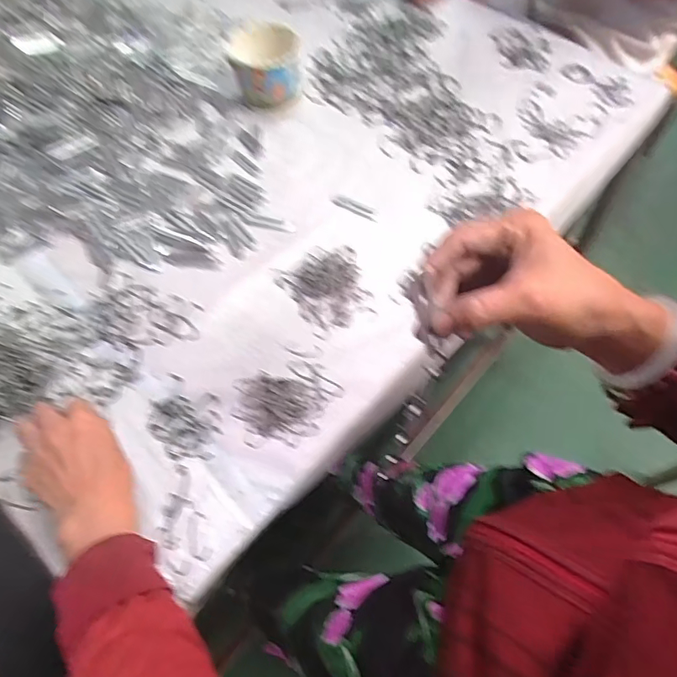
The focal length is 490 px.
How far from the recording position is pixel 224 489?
43.5 centimetres

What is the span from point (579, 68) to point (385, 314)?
0.501m

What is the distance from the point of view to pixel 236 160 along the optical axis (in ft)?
2.081

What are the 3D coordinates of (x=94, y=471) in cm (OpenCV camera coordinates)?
(-18.3, 10.0, 36.9)

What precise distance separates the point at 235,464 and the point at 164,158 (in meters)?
0.422

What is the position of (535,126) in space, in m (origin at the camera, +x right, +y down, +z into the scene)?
(0.260, -0.280, 0.648)

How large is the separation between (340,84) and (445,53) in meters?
0.163

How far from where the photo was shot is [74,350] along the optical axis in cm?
50.6

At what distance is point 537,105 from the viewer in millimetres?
667

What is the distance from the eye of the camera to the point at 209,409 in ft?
1.540

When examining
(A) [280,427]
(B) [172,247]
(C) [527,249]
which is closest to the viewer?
(C) [527,249]

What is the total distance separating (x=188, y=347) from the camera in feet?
1.659

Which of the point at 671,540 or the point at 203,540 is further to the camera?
the point at 203,540

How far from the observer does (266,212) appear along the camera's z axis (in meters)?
0.587

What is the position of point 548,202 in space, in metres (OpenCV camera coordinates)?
(0.254, -0.165, 0.595)

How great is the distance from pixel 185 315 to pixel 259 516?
22.4 centimetres

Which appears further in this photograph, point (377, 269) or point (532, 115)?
point (532, 115)

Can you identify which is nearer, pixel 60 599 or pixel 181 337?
pixel 60 599

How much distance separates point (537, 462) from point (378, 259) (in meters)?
0.274

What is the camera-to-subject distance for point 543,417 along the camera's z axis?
1252mm

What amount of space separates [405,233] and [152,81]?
0.435 m

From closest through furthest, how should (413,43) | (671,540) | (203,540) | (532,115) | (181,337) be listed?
(671,540) < (203,540) < (181,337) < (532,115) < (413,43)

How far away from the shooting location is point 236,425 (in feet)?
1.514
